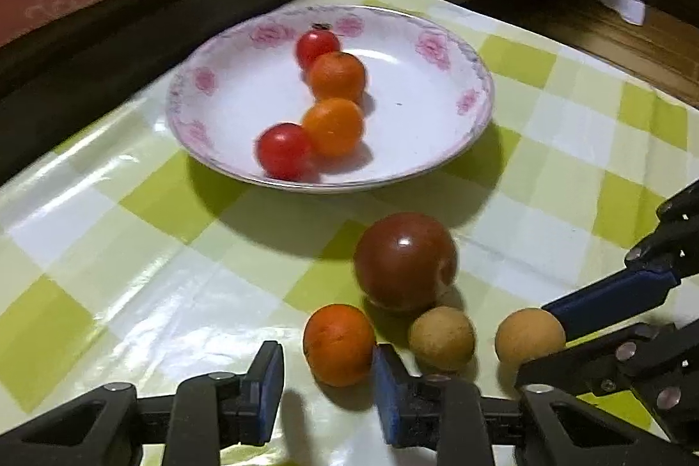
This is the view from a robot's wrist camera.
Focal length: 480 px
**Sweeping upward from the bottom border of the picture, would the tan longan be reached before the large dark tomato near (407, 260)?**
Yes.

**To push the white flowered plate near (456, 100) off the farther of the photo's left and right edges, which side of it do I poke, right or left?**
Right.

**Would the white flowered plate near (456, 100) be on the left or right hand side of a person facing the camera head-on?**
Left.

